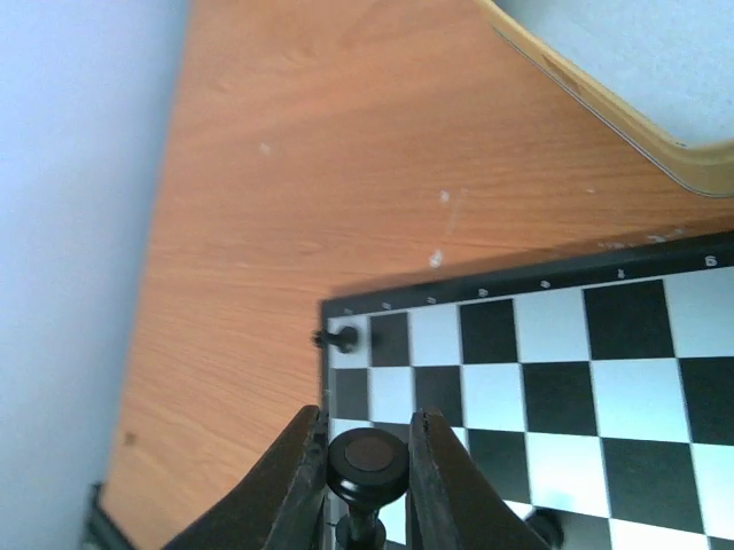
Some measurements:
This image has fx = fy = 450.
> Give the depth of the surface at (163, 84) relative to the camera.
60.7 cm
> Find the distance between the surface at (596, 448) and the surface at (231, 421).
29.8 cm
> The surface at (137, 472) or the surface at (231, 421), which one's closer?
the surface at (231, 421)
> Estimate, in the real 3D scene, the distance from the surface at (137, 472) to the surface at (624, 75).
56.1 cm
